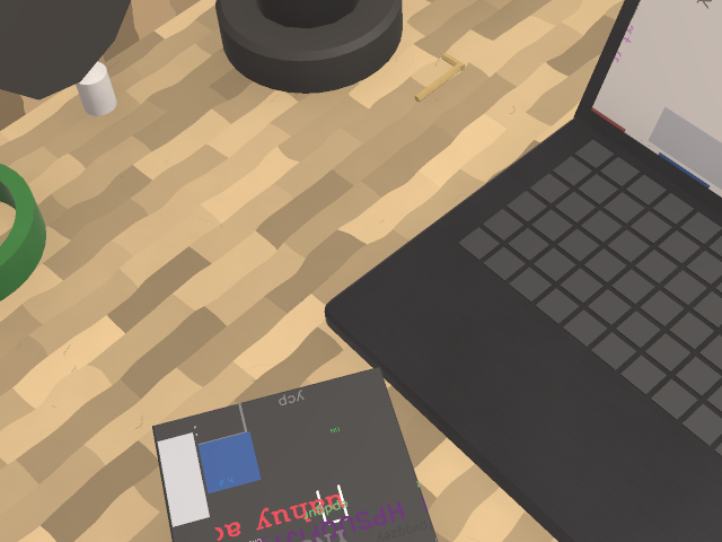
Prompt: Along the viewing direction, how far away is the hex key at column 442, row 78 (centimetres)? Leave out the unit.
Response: 66.7

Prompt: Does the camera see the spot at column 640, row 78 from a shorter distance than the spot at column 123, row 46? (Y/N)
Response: Y.

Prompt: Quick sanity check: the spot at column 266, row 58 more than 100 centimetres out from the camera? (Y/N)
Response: N.

